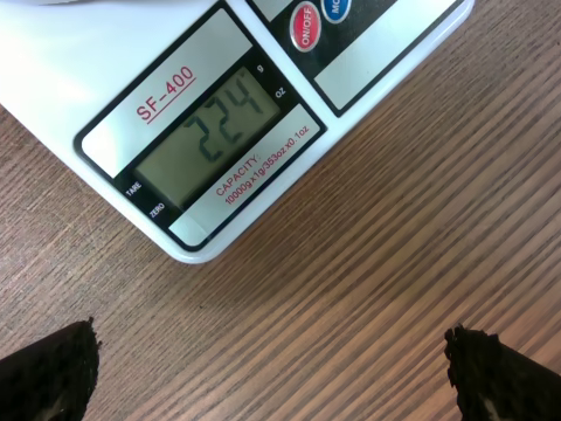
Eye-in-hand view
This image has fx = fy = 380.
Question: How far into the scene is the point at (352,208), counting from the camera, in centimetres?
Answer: 16.2 cm

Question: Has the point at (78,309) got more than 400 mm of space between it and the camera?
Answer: nope

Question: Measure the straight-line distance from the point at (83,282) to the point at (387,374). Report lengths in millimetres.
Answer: 141 mm

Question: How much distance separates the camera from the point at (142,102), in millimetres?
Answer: 123 mm

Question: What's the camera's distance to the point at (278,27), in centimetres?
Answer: 12.6 cm

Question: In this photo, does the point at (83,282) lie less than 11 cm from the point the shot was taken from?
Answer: nope

